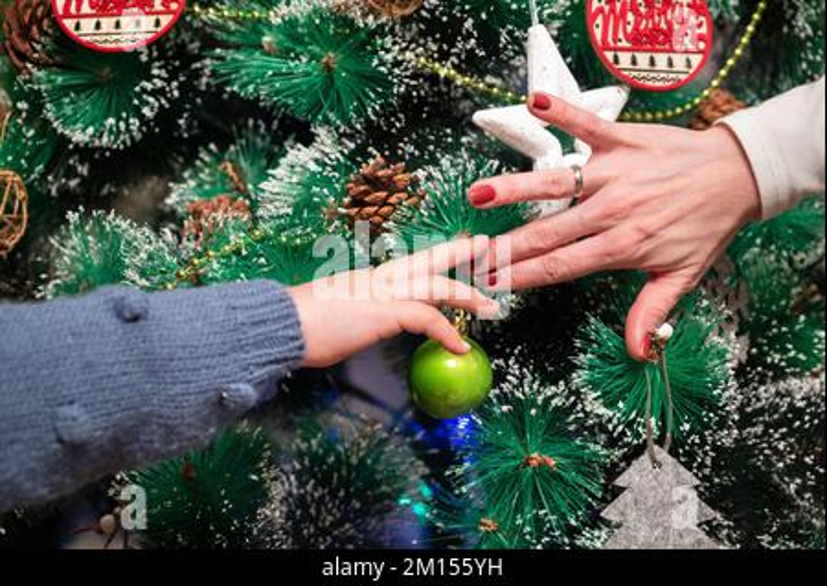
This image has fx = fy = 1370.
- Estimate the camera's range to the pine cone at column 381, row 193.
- 35.1 inches.
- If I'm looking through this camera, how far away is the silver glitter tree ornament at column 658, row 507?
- 35.6 inches.
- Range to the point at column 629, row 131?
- 34.3 inches.
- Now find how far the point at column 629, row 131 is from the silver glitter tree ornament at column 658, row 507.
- 9.7 inches.
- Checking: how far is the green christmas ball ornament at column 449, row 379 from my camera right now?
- 33.4 inches.
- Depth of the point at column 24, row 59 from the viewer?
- 36.5 inches.
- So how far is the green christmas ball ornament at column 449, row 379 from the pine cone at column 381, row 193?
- 5.2 inches.
